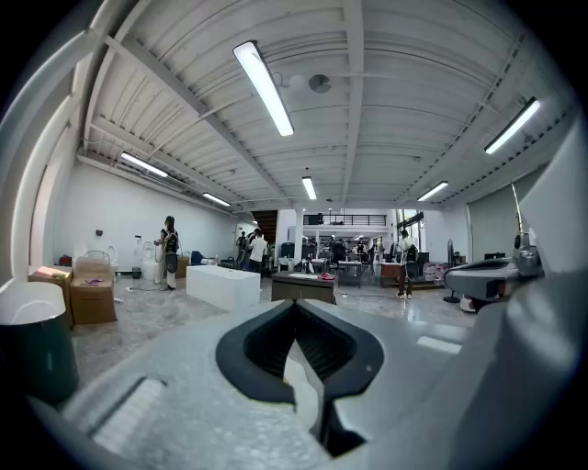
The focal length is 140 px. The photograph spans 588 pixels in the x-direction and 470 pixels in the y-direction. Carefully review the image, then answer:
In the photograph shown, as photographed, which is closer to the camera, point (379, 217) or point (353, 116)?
point (353, 116)

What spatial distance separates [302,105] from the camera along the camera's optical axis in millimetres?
1346

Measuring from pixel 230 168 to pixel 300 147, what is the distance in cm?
174.9

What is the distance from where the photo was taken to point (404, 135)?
1488 millimetres

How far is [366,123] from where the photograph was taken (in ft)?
4.861

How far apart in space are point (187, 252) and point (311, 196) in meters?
4.319

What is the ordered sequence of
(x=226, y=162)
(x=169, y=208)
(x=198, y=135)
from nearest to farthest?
(x=198, y=135) < (x=226, y=162) < (x=169, y=208)

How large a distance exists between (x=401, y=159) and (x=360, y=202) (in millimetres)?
2274

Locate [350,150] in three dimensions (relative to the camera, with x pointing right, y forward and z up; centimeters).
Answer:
(93.5, 191.7, 134.0)

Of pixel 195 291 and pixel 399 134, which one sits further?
pixel 195 291

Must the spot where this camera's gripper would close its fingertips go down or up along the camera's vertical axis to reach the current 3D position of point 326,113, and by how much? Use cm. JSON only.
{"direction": "up", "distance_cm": 162.6}

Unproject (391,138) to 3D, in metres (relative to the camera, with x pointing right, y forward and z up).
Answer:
(1.550, 1.619, 1.490)

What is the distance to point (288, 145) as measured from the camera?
2.149 meters

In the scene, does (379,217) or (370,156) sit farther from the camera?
(379,217)

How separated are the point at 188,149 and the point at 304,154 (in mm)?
2265

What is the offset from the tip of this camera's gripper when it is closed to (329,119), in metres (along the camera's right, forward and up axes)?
(0.505, 1.431, 1.612)

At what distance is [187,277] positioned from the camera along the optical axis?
238.8 centimetres

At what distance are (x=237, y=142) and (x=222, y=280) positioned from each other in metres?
2.319

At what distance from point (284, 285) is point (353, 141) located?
7.280 ft

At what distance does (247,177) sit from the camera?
3.344 metres

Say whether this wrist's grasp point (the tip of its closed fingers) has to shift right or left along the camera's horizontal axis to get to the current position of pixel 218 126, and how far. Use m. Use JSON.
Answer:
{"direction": "left", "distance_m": 1.060}

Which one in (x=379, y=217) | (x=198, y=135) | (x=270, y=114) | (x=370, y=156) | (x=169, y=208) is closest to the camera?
(x=270, y=114)

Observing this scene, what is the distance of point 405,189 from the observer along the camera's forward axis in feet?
10.284

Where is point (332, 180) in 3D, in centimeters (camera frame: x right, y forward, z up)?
(100.3, 324.6, 133.7)

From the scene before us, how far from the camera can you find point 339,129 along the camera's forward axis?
1692 mm

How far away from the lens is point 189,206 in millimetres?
4171

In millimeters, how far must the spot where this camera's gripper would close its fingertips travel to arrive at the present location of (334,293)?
3630
